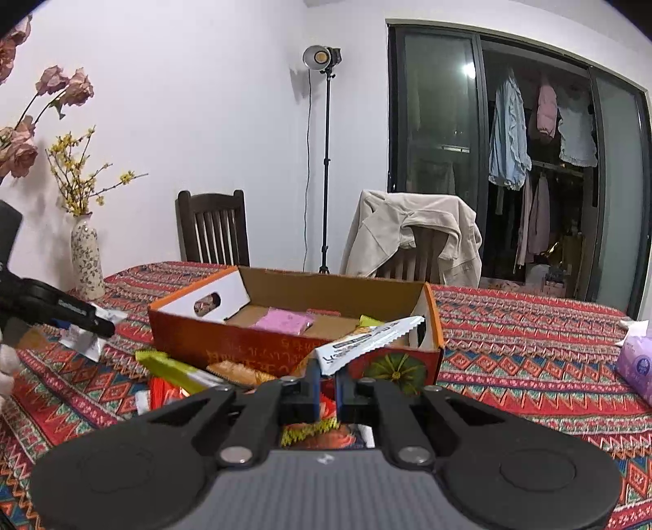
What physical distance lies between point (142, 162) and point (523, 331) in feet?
3.52

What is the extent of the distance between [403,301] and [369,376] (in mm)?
227

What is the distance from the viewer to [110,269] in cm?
70.3

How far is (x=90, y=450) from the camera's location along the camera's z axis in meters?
0.04

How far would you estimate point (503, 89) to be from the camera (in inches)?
71.88

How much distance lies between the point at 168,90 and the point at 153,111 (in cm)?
11.4

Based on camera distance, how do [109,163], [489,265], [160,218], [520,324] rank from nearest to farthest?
[520,324]
[109,163]
[160,218]
[489,265]

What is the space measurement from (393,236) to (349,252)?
0.670ft

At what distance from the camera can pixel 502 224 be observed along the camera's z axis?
278.4cm

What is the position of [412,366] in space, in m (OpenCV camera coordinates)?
(0.075, 0.063, 0.255)

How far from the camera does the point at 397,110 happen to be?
5.732 feet

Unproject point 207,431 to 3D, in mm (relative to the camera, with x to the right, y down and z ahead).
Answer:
(-30, 34, 65)

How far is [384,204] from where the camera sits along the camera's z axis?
1.19 metres

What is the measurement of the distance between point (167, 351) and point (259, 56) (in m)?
1.60

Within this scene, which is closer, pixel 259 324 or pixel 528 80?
pixel 259 324

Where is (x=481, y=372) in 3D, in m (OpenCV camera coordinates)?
(0.190, 0.096, 0.330)

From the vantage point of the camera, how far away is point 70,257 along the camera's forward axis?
0.56 meters

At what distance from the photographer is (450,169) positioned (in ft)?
6.10

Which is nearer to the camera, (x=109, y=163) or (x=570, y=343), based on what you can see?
(x=570, y=343)

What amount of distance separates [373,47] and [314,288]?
204.1cm

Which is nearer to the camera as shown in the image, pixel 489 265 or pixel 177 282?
pixel 177 282

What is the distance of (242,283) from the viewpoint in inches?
20.72

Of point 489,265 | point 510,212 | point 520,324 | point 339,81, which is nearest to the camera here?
point 520,324
